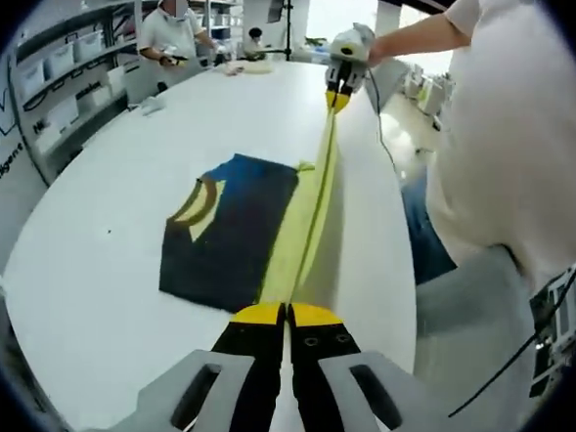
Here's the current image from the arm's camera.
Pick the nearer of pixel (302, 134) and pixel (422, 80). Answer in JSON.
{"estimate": "pixel (302, 134)"}
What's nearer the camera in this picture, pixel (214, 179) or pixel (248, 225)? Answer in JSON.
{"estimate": "pixel (248, 225)"}
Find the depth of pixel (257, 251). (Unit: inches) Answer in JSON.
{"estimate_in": 12.4}
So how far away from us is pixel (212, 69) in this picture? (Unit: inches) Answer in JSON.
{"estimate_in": 50.2}
